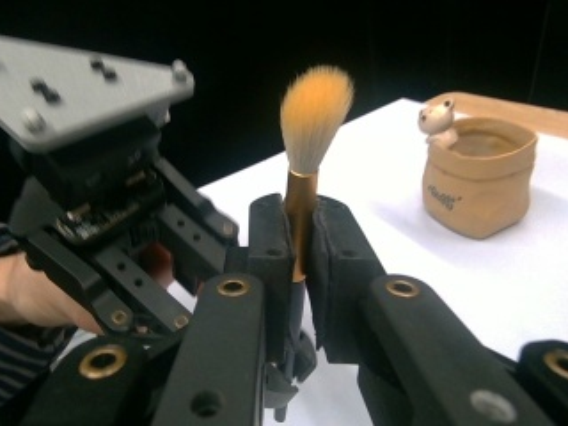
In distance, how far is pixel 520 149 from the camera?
11.16 inches

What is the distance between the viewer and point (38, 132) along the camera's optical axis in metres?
0.117

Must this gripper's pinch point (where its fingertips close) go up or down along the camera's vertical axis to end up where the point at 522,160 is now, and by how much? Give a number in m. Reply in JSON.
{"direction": "up", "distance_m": 0.045}

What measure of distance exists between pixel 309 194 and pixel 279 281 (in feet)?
0.087

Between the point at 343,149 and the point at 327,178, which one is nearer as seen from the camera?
the point at 327,178

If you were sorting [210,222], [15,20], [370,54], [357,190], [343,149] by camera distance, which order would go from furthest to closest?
[370,54] > [15,20] > [343,149] > [357,190] > [210,222]

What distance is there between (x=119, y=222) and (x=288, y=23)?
1009 mm

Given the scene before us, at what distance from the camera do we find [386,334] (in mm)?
64

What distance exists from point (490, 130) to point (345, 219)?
0.297 m

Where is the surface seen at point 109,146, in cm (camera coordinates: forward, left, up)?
(14.8, 6.9, 2.6)

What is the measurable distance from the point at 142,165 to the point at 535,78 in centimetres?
147.1

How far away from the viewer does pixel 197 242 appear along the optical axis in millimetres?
173

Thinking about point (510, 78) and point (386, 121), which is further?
point (510, 78)

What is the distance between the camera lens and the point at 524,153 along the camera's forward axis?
28.6cm

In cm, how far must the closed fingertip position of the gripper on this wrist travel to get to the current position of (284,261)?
3.5

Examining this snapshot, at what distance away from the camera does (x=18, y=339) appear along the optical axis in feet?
0.760

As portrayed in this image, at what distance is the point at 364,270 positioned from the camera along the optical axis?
7.8cm

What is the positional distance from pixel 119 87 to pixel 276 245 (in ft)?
0.315

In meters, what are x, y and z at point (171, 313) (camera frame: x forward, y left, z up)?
(0.143, 0.043, -0.038)

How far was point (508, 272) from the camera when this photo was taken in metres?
0.294

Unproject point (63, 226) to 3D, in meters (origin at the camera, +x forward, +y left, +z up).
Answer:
(0.150, 0.089, -0.005)

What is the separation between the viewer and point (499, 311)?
26.9cm

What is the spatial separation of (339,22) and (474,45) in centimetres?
47.5

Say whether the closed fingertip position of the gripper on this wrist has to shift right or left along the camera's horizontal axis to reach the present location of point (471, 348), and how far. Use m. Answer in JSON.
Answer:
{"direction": "right", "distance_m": 0.025}

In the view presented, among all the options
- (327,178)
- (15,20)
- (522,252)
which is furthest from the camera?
(15,20)

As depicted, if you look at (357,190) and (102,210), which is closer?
(102,210)

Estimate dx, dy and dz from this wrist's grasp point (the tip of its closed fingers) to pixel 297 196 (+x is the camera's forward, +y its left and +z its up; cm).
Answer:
(-1.7, -0.1, 1.1)
